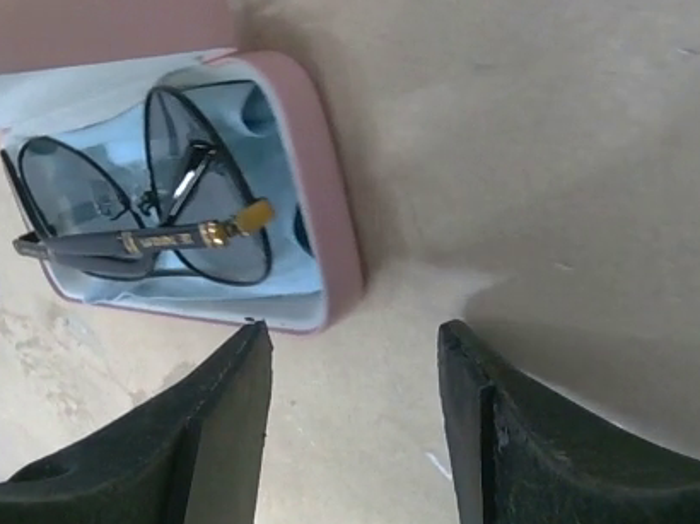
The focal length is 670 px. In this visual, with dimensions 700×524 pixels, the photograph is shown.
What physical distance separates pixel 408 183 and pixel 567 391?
55mm

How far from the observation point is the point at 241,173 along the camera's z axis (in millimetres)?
160

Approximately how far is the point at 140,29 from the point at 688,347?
4.45 inches

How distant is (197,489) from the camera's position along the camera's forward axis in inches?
3.26

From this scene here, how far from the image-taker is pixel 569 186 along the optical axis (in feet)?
0.40

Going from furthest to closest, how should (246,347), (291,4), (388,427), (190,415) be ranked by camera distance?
(388,427)
(291,4)
(246,347)
(190,415)

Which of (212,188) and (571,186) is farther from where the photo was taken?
(212,188)

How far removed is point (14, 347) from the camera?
376 mm

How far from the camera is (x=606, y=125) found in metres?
0.11

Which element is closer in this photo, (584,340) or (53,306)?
(584,340)

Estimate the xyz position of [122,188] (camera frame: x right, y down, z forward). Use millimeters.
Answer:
(-69, -22, 202)

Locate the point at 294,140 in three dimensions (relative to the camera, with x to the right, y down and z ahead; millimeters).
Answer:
(-12, -27, 147)

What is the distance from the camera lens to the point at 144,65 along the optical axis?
0.14m

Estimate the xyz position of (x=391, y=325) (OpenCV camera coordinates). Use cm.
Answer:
(1.0, 1.6, 16.7)

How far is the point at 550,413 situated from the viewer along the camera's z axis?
0.292 ft

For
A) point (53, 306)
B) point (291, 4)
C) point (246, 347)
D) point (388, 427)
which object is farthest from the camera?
point (53, 306)

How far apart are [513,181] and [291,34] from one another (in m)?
0.06

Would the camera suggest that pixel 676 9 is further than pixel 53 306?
No

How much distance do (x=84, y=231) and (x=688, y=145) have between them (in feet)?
0.62

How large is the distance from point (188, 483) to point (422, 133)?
8.7cm

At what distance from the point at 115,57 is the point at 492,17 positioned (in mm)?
67

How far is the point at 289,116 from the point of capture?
0.480 ft

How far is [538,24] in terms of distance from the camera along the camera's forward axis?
114mm
